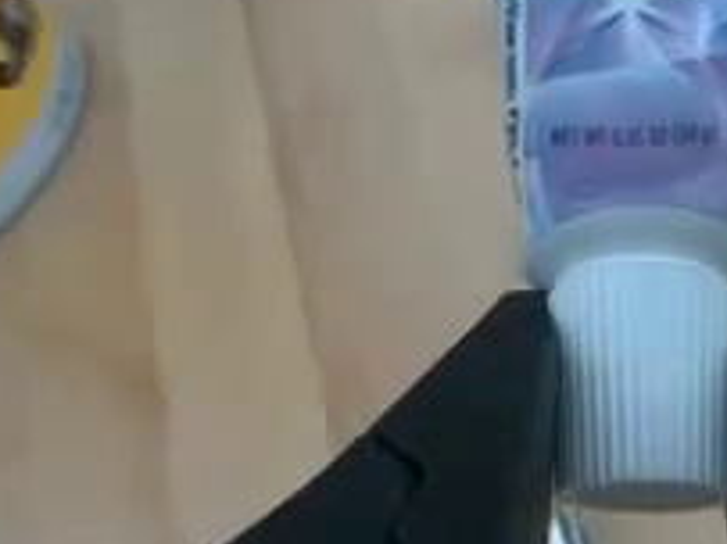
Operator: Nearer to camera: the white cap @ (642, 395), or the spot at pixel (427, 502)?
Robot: The spot at pixel (427, 502).
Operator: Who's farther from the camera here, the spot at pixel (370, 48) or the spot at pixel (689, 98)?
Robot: The spot at pixel (370, 48).
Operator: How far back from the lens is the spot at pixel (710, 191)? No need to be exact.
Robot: 9 centimetres.
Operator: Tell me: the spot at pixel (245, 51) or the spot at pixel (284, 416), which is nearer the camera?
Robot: The spot at pixel (284, 416).
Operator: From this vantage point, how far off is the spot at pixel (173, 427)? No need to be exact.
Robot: 32 centimetres.
